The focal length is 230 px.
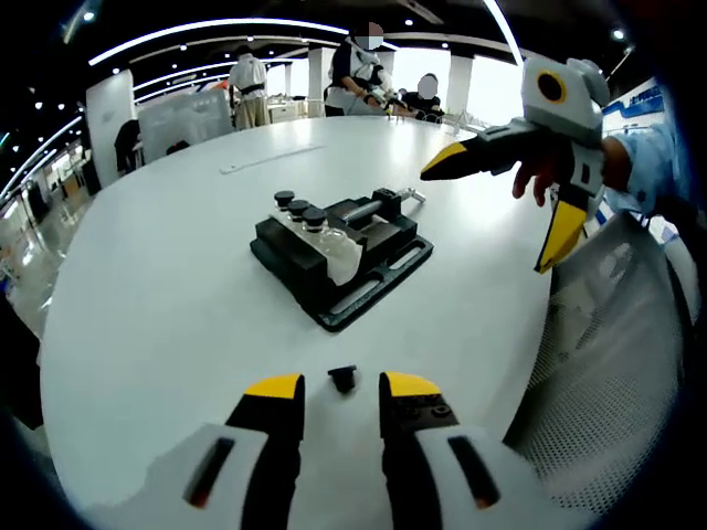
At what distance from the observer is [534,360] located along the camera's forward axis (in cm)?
14.8

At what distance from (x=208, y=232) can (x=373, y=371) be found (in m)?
0.261

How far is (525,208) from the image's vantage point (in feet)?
1.262

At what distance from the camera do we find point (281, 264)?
19.4 cm

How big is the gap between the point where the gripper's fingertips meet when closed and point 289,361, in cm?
6.1

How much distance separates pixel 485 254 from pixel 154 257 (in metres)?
0.425

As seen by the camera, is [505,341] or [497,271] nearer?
[505,341]

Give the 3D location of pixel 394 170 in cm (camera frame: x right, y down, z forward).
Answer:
(9.4, -20.3, 44.5)

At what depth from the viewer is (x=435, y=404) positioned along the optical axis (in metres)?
0.078

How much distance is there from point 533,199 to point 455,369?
55.0cm

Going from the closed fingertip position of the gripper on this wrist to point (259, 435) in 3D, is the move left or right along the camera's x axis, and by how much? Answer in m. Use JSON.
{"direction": "left", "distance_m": 0.032}

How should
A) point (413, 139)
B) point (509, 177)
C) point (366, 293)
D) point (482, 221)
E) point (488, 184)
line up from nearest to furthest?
1. point (366, 293)
2. point (482, 221)
3. point (488, 184)
4. point (509, 177)
5. point (413, 139)

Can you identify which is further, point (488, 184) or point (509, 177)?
point (509, 177)

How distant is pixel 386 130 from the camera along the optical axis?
2.770 feet

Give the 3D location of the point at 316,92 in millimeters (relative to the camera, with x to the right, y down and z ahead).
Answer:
(-818, -4366, 4492)

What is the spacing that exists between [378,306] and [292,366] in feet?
0.280

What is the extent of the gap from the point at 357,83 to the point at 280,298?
162.8 centimetres

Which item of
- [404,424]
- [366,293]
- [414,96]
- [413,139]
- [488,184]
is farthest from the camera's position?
[414,96]

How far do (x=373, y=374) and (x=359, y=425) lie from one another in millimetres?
38

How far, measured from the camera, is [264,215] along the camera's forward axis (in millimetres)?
292

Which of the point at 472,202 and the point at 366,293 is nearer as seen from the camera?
the point at 366,293

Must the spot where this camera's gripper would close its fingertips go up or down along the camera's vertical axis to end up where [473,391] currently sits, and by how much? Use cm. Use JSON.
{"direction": "down", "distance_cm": 3.2}

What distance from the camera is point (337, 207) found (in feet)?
0.840

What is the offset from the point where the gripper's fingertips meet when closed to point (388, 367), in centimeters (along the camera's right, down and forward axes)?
(2.4, 1.2, 3.8)

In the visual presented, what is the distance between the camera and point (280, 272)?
199 mm

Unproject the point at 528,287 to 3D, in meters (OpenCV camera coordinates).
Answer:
(0.209, 0.022, 0.212)

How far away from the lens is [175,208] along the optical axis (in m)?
0.318
